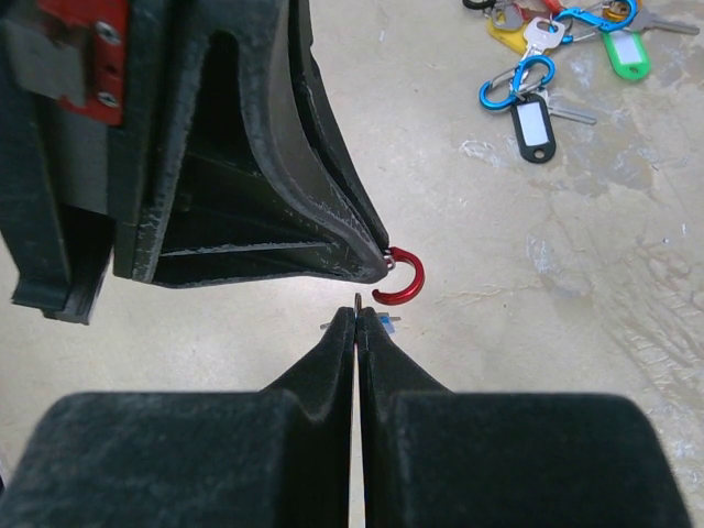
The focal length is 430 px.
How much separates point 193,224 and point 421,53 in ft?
0.83

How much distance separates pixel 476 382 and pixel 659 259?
128 millimetres

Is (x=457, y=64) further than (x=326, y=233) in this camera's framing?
Yes

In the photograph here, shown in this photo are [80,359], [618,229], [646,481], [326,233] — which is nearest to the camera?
[646,481]

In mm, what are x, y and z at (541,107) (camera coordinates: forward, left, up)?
(277, -118, 105)

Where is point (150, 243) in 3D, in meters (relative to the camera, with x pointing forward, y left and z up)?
(0.100, 0.049, 0.006)

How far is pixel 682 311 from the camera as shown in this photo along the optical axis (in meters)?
0.24

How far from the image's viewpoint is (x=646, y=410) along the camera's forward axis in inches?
9.06

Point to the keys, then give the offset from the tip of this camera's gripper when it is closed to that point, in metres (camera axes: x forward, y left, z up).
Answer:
(550,31), offset (0.139, -0.130, 0.177)

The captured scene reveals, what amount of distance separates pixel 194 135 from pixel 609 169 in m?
0.26

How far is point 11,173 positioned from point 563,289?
255 mm

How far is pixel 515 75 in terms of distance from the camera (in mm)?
280

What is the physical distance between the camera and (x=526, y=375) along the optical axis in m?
0.24

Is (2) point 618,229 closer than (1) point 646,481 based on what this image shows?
No

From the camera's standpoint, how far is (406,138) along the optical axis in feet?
0.95

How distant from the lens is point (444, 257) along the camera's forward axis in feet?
0.87

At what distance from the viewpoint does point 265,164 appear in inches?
2.99

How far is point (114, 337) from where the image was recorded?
0.931ft
